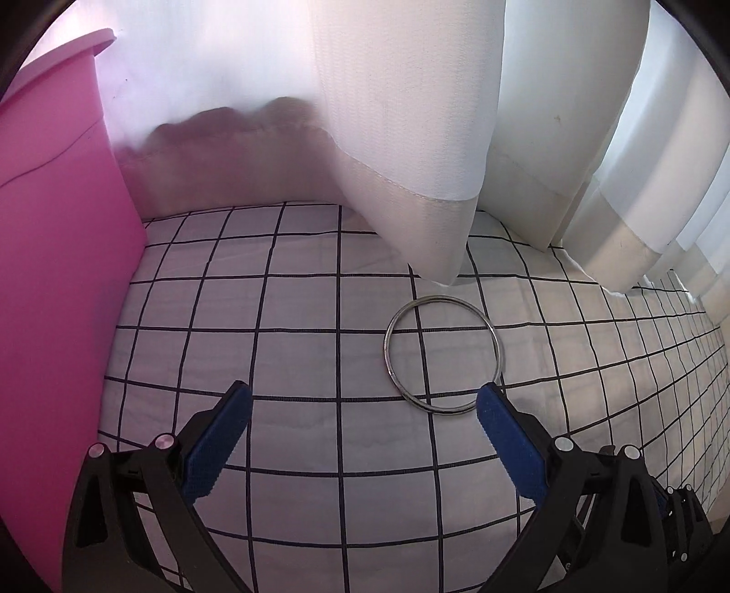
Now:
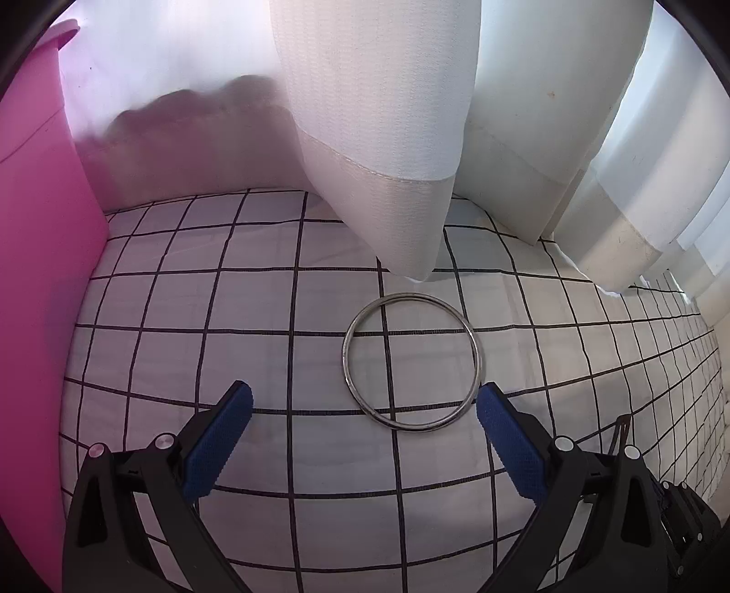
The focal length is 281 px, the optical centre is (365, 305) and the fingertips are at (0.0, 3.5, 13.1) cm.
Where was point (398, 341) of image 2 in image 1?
[430, 337]
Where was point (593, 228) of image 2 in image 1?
[597, 234]
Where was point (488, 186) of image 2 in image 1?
[504, 200]
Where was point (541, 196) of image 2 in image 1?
[550, 208]
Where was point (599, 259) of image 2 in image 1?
[602, 263]
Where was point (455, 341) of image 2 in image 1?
[479, 336]
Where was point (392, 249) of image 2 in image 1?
[422, 258]
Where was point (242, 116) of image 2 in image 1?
[280, 135]
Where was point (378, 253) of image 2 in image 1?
[410, 261]
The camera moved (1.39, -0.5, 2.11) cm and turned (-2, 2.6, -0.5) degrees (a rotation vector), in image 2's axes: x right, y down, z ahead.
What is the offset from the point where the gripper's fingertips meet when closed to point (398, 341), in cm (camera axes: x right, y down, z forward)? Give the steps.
Match in image 1: (430, 337)
Lens distortion: too large to triangulate
Depth by eye ≈ 14.0 cm
Right of the camera = (x − centre x) × depth / focal length = (398 − 365) × 14.0 / 281 = 1.6 cm
Down from the camera = (y − centre y) × depth / focal length = (341 − 305) × 14.0 / 281 = 1.8 cm
From the fingertips = (right, down, depth) − fingertips = (1.6, 1.8, 14.0) − (0.0, 3.5, 13.1) = (1.6, -1.7, 0.9) cm
If I closed now, would that point be between the fingertips? maybe
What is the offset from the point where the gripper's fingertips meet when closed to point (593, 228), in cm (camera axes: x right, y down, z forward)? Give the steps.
Match in image 1: (597, 234)
Lens distortion: too large to triangulate
Depth by eye ≈ 15.5 cm
Right of the camera ≈ 17.3 cm
Down from the camera ≈ -5.8 cm
From the fingertips = (right, down, depth) − fingertips = (17.3, -5.8, 15.5) − (0.0, 3.5, 13.1) = (17.3, -9.3, 2.4) cm
If I closed now, would that point be between the fingertips? no
